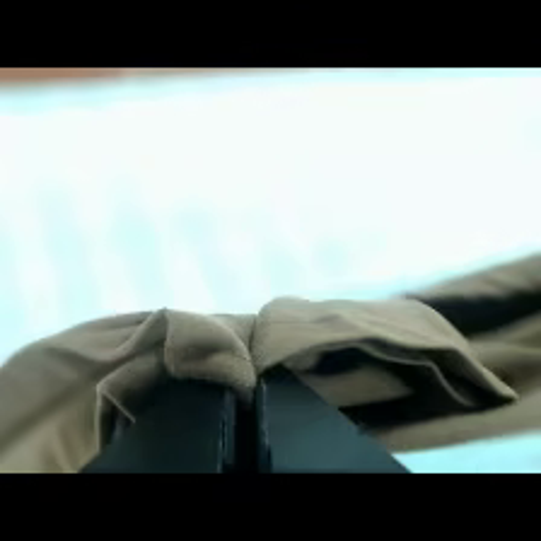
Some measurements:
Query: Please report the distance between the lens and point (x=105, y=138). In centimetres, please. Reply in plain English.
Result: Relative to the camera, point (x=105, y=138) sits at a depth of 72.4 cm.
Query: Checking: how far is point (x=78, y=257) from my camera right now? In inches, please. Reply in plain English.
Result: From the lens, point (x=78, y=257) is about 25.1 in away.
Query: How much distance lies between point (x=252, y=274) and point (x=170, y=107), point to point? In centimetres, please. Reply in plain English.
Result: Going straight from point (x=252, y=274) to point (x=170, y=107) covers 26.5 cm.
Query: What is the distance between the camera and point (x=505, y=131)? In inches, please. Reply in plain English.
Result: Point (x=505, y=131) has a depth from the camera of 36.9 in.
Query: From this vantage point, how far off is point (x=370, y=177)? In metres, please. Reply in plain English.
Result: Point (x=370, y=177) sits 0.813 m from the camera.
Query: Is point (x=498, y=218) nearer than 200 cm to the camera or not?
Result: Yes
